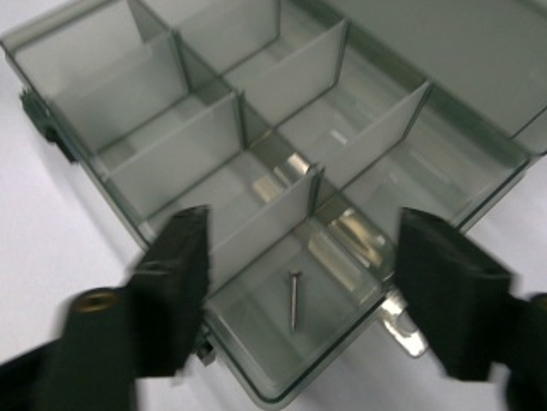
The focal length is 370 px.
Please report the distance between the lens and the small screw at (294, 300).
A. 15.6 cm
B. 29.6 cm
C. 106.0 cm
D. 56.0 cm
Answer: A.
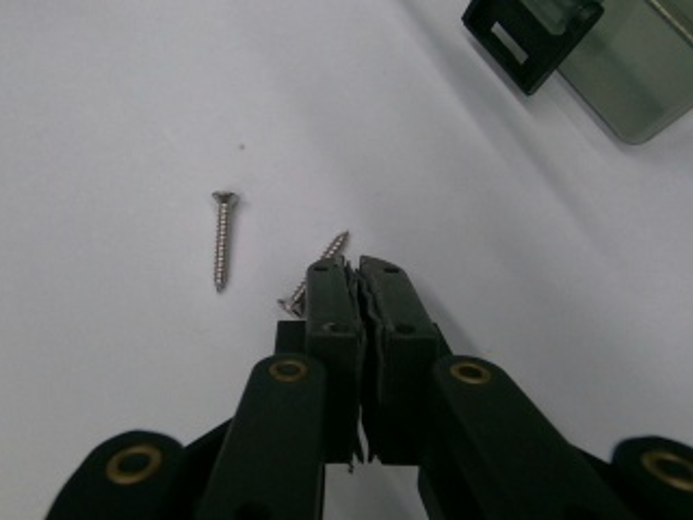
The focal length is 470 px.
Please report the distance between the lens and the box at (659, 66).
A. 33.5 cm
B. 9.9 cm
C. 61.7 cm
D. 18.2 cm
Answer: B.
